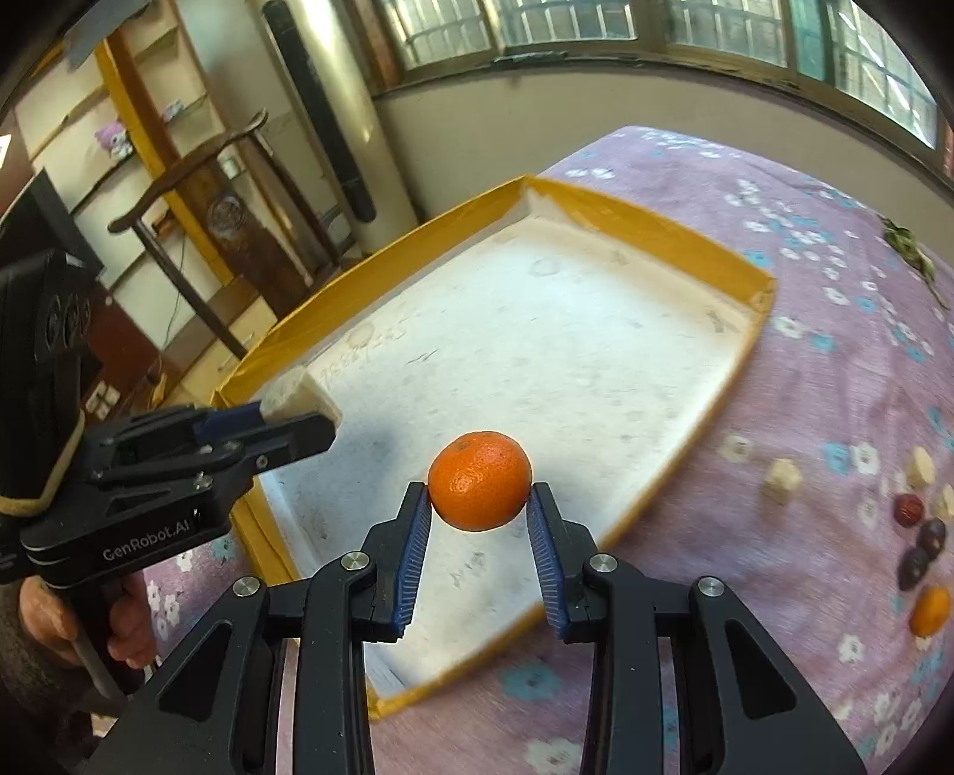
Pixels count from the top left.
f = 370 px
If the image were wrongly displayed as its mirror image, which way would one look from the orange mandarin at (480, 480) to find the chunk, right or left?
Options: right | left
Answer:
right
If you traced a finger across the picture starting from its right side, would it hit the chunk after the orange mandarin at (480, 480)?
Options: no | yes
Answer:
yes
